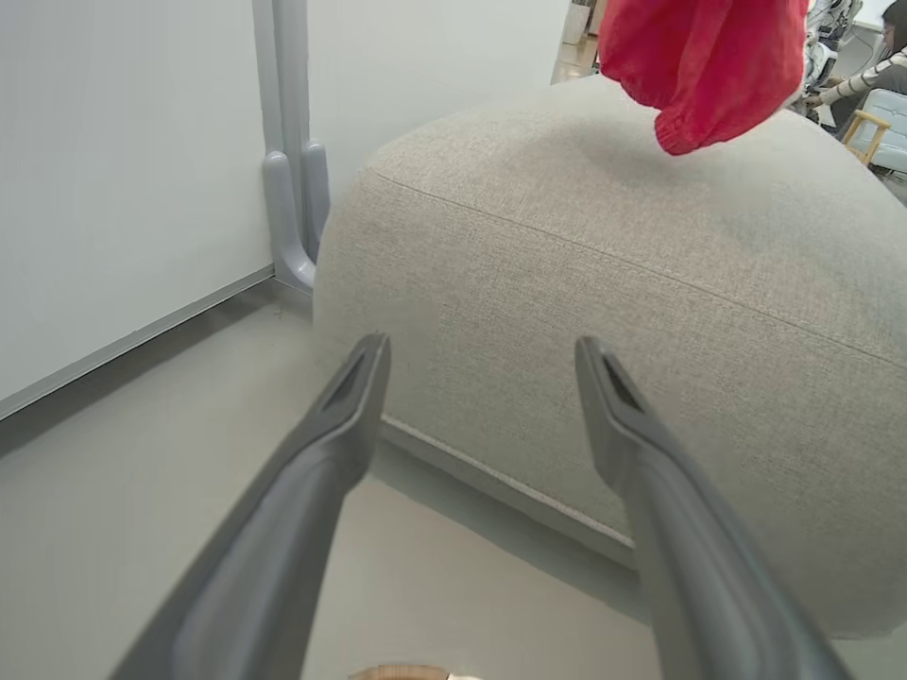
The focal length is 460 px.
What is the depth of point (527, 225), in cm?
32.0
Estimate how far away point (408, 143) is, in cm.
39.2
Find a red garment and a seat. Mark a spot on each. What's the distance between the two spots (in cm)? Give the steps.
Red garment: pixel (705, 65), depth ≈ 29.6 cm
Seat: pixel (666, 282), depth ≈ 29.3 cm
Difference in the image plane ≈ 14.6 cm
Depth difference = 29.6 - 29.3 = 0.3 cm
Total distance = sqrt(difference in the image plane^2 + depth difference^2) = sqrt(14.6^2 + 0.3^2) = 14.6 cm
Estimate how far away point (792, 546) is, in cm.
30.4
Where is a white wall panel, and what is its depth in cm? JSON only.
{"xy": [53, 189], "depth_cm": 38.5}
